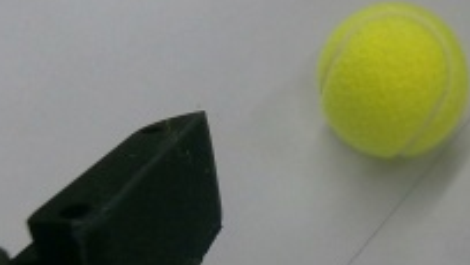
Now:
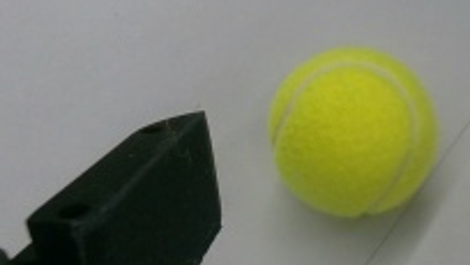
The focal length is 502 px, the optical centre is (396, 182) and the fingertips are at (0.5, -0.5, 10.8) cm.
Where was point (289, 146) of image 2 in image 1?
[338, 83]
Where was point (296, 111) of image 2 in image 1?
[346, 51]
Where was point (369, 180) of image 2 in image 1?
[408, 114]
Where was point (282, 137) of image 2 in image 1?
[331, 75]
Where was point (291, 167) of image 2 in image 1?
[338, 102]
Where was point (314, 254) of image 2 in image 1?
[350, 193]
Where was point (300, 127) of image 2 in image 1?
[349, 65]
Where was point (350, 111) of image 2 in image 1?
[394, 51]
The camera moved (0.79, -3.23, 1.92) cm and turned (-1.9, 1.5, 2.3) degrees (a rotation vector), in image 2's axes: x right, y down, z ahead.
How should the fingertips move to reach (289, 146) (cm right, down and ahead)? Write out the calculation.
Match in image 1: (338, 83)
Lens distortion: small
Corrected for the turn = (338, 83) rotated by (1.9, -1.5, -2.3) degrees = (320, 68)
Shift in y = 68 - 146 = -78 px
Pixels from centre = 68 - 182 = -114 px
Depth = (focal length * move down - pixels from centre * move ahead) / shift = (502 * (-3.23) - (-114) * 1.92) / (-78) = (-1621.46 - (-218.88)) / (-78) = -1402.58 / (-78) = 18.0 cm
Right of the camera = (x - centre x) * depth / focal length = (289 - 396) * 18.0 / 502 = -3.8 cm
Down from the camera = (y - centre y) * depth / focal length = (146 - 182) * 18.0 / 502 = -1.3 cm
Offset = (right, down, depth) - fingertips = (-3.8, -1.3, 18.0) - (0.5, -0.5, 10.8) = (-4.3, -0.8, 7.2) cm
If I closed now, would that point be between the fingertips? no
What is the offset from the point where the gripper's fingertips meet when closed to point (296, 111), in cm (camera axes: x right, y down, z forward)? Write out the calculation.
Match in image 1: (346, 51)
Lens distortion: small
Corrected for the turn = (346, 51) rotated by (1.9, -1.5, -2.3) degrees = (327, 35)
Shift in y = 35 - 111 = -76 px
Pixels from centre = 35 - 182 = -147 px
Depth = (focal length * move down - pixels from centre * move ahead) / shift = (502 * (-3.23) - (-147) * 1.92) / (-76) = (-1621.46 - (-282.24)) / (-76) = -1339.22 / (-76) = 17.6 cm
Right of the camera = (x - centre x) * depth / focal length = (296 - 396) * 17.6 / 502 = -3.5 cm
Down from the camera = (y - centre y) * depth / focal length = (111 - 182) * 17.6 / 502 = -2.5 cm
Offset = (right, down, depth) - fingertips = (-3.5, -2.5, 17.6) - (0.5, -0.5, 10.8) = (-4.0, -2.0, 6.8) cm
If I closed now, would that point be between the fingertips? no
